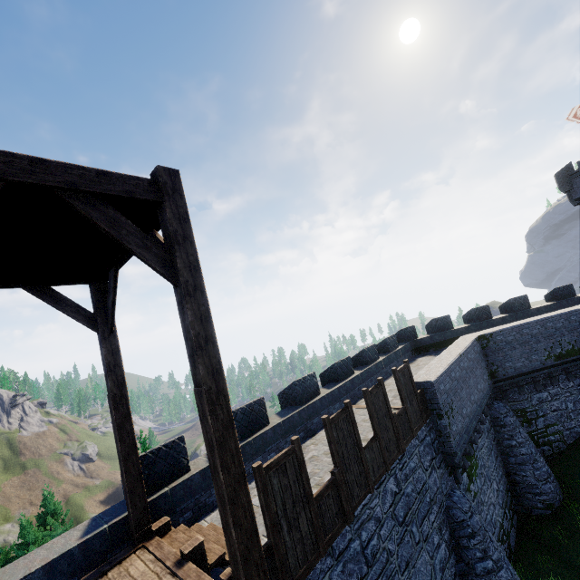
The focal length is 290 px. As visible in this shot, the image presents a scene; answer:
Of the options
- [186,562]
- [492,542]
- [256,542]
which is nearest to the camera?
[256,542]

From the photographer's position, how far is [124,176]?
3582mm

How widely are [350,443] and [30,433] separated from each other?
107 meters

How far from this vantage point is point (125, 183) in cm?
357

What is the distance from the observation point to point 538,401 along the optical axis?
54.0 ft

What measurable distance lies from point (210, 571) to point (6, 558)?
125ft

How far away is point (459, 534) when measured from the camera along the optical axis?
9.29 metres

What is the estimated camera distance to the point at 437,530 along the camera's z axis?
888cm

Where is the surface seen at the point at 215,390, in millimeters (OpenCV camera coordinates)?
(-940, 1259, 3645)

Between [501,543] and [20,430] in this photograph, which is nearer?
[501,543]

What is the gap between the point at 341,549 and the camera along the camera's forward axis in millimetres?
6008

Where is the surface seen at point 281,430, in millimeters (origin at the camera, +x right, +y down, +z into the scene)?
(-298, 4847, 10039)

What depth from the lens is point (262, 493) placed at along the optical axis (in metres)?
4.98

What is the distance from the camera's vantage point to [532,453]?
14688mm

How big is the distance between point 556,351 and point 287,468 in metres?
18.6

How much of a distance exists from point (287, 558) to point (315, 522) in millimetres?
797

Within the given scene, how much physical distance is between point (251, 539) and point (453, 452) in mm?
9482

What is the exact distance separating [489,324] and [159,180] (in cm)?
2328

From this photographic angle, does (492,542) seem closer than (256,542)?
No

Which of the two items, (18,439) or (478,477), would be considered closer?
(478,477)

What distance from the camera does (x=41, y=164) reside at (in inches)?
118

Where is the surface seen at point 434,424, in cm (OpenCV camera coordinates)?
(523, 487, 1050)

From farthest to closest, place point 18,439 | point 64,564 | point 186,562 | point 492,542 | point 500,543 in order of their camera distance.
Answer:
point 18,439
point 500,543
point 492,542
point 64,564
point 186,562
